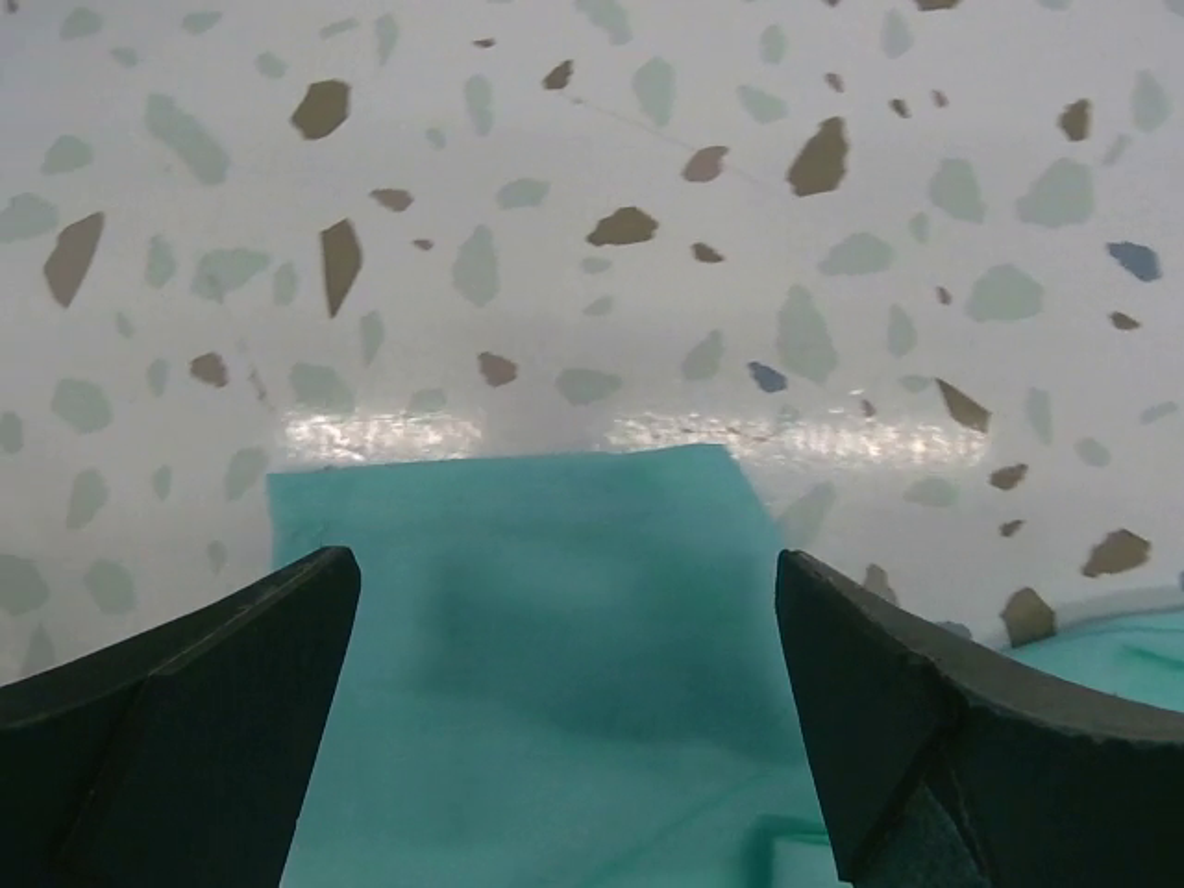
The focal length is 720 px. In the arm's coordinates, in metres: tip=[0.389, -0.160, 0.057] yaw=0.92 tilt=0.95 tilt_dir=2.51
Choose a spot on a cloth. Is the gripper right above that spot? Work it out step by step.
Cloth: pixel (565, 703)
Spot straight below the gripper: (574, 560)
Offset right in the image ≈ -0.002 m
Offset up in the image ≈ -0.037 m
Image right, in the arm's axes = (cos(yaw), sin(yaw)) = (cos(0.92), sin(0.92)) = (0.606, 0.796)
Image up, in the arm's axes = (-sin(yaw), cos(yaw)) = (-0.796, 0.606)
Move = offset right × image right + offset up × image up = -0.002 × (0.606, 0.796) + (-0.037) × (-0.796, 0.606) = (0.028, -0.024) m
New position = tip + move = (0.389, -0.160) + (0.028, -0.024) = (0.417, -0.184) m
Distance to move = √(0.028² + (-0.024)²) = 0.037 m
Lined up (within 0.02 m)? 0.037 ≥ 0.02, so no
